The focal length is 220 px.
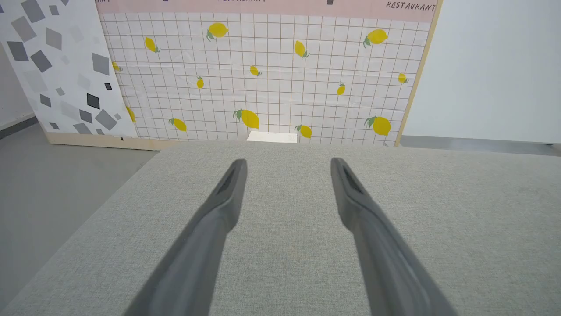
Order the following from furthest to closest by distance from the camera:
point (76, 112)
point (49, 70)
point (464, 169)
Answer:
point (76, 112) > point (49, 70) > point (464, 169)

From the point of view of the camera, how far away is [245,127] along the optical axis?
3.236ft

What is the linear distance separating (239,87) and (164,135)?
461 millimetres

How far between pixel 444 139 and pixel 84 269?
1.474m

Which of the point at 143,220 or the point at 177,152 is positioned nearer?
the point at 143,220

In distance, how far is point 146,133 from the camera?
1039 millimetres

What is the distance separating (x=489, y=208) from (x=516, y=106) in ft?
4.036

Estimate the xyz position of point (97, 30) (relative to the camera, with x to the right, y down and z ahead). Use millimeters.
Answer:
(-722, -471, 803)

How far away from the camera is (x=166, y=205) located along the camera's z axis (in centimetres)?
30.9

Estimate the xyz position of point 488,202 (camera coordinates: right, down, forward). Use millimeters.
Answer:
(307, 78, 303)

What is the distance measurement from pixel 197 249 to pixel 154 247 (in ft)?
0.791

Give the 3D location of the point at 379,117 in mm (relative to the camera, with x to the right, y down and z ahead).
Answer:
(429, -142, 920)

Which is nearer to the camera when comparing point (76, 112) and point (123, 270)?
point (123, 270)

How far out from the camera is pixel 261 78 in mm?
869

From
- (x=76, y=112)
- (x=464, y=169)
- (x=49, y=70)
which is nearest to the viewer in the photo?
(x=464, y=169)

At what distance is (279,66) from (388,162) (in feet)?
1.976

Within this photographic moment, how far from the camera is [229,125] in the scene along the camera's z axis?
0.987 meters

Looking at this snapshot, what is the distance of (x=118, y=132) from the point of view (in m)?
1.045

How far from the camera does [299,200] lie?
307 mm

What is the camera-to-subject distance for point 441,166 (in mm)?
395

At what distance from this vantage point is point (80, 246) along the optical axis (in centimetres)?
25.6

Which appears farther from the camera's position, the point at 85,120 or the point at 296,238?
the point at 85,120

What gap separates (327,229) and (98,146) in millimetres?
1342
